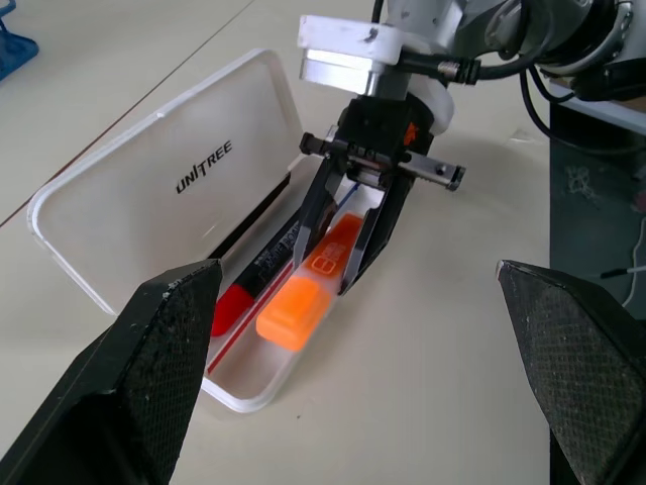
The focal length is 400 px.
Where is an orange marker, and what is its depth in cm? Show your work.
Position in the image: (288, 320)
Edge pixels: (297, 268), (336, 294)
Apparent span = sqrt((336 - 297)^2 + (294 - 268)^2) = 47 px
Actual span: about 2.5 cm
Depth = focal length * actual span / apparent span = 400 * 2.5 / 47 = 21.3 cm
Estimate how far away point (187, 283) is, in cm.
7.8
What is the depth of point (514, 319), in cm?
9.5
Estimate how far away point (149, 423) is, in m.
0.062
